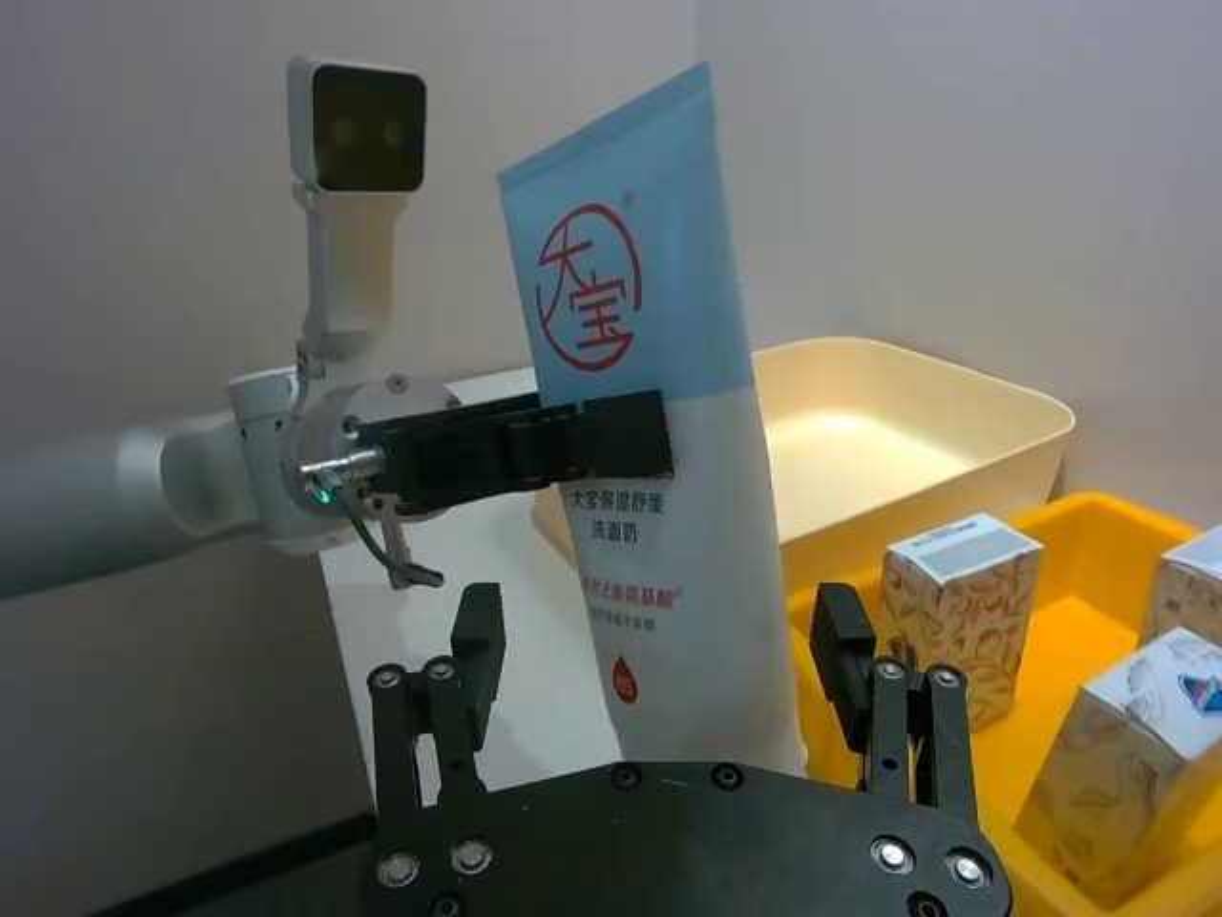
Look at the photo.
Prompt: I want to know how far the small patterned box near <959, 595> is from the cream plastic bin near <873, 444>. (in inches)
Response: ~14.1 inches

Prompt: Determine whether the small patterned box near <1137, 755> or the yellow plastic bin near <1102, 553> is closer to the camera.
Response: the small patterned box

